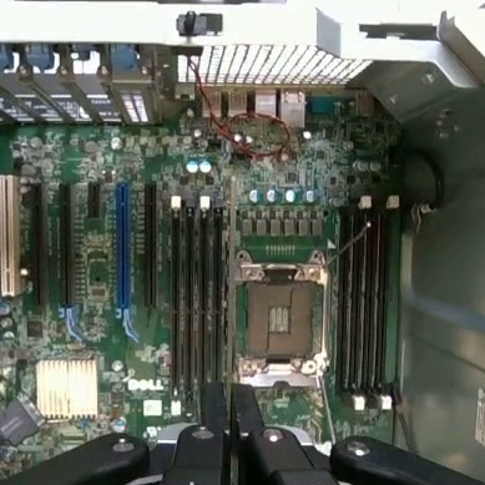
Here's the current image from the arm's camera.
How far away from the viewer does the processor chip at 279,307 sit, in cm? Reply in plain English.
The range from the camera to the processor chip at 279,307 is 36.8 cm.
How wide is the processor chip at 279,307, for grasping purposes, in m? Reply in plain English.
The breadth of the processor chip at 279,307 is about 0.048 m.
